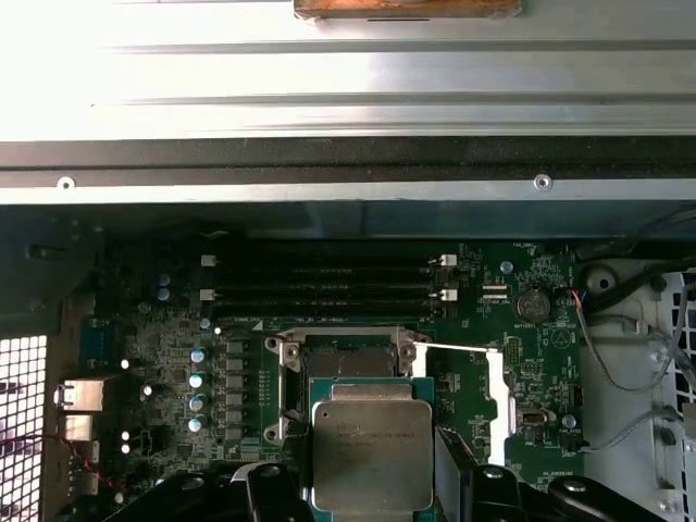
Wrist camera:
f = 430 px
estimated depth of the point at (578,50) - 11.7 in
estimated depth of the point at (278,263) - 10.6 in
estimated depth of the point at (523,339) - 10.4 in
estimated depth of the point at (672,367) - 10.5 in
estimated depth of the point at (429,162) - 4.8 in
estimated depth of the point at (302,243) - 10.6 in
